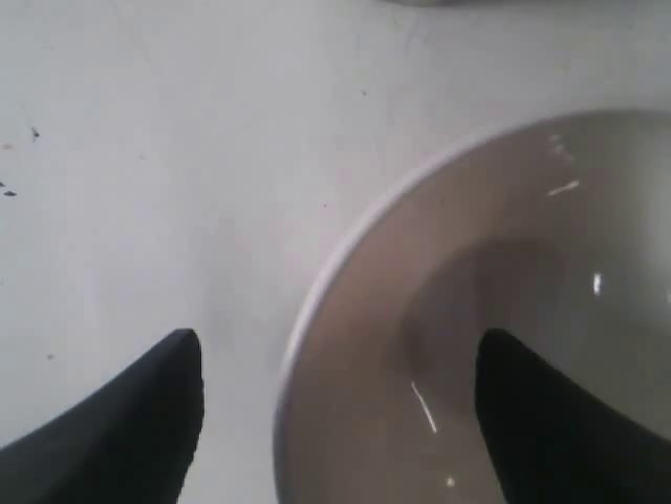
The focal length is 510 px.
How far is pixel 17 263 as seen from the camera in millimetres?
130

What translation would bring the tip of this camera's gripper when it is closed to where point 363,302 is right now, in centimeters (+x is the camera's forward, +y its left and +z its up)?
(1.7, -0.6, 1.2)

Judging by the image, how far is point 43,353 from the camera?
13.3 centimetres

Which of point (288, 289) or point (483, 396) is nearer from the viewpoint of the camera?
point (483, 396)

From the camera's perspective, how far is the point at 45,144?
127 mm

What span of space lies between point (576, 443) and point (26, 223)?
0.418 feet

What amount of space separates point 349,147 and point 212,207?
0.038 m

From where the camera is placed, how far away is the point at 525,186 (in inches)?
5.34

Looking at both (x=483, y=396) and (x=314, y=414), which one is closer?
(x=483, y=396)

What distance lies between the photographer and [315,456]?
13.8 cm

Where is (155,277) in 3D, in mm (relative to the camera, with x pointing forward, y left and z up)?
(133, 46, -13)

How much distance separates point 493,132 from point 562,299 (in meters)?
0.049

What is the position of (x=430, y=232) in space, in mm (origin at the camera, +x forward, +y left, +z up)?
(135, -25, -1)

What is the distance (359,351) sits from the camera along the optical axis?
137 millimetres

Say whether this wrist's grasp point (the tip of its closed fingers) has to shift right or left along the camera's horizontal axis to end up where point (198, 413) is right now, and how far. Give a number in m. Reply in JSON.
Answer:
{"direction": "left", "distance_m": 0.032}

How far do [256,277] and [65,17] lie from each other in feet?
0.253

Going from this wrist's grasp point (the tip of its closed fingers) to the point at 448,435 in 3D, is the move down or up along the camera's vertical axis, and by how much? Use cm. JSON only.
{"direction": "down", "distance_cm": 2.4}

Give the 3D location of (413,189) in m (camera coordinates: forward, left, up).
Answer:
(0.134, -0.021, 0.010)

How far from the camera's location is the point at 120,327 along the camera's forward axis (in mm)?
134

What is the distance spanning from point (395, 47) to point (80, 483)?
112 mm

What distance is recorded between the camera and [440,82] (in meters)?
0.133

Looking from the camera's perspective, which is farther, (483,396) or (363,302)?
(363,302)

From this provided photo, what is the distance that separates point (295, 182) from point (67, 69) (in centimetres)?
6.0

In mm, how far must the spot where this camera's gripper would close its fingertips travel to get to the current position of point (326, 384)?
20

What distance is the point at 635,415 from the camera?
0.146 meters
